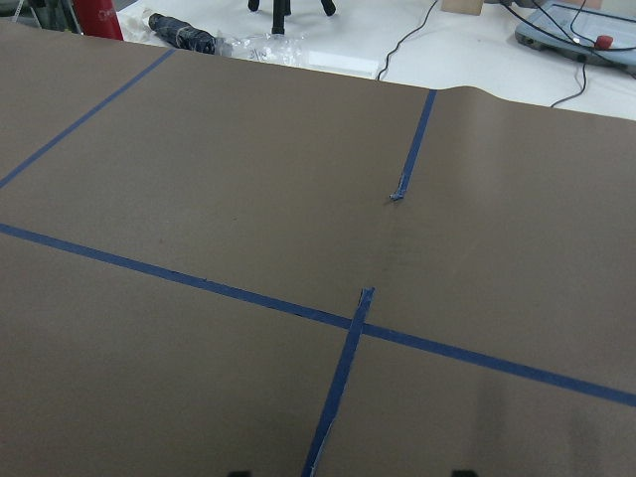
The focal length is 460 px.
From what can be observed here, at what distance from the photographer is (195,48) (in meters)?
0.89

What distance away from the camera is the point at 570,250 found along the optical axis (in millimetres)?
418

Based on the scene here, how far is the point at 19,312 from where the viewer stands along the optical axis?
37.5 centimetres

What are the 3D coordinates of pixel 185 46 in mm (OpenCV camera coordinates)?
(-263, -385, 912)

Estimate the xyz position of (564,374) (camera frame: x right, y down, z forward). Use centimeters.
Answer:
(17.9, 9.7, 33.5)

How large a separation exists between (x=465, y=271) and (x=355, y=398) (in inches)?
6.08

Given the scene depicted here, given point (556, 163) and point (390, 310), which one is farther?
point (556, 163)

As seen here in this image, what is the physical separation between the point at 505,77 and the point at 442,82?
0.13 meters

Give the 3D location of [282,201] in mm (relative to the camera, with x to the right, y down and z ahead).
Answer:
(-36, -41, 468)

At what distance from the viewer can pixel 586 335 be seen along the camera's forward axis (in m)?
0.36

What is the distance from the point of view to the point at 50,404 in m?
0.32

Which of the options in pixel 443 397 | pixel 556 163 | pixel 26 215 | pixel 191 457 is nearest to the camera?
pixel 191 457

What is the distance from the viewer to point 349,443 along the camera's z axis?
30.2cm

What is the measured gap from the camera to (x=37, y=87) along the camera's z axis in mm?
635

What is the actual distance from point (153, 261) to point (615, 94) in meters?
0.85

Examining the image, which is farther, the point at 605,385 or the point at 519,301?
the point at 519,301

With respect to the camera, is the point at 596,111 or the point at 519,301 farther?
the point at 596,111

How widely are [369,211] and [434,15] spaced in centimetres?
83.9

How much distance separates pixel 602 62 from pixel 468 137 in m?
0.56

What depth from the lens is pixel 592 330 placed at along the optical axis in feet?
1.18

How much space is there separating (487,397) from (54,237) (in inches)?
15.71

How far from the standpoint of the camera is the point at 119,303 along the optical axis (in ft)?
1.25

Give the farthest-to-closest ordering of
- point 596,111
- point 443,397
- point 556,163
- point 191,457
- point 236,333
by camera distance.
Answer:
1. point 596,111
2. point 556,163
3. point 236,333
4. point 443,397
5. point 191,457
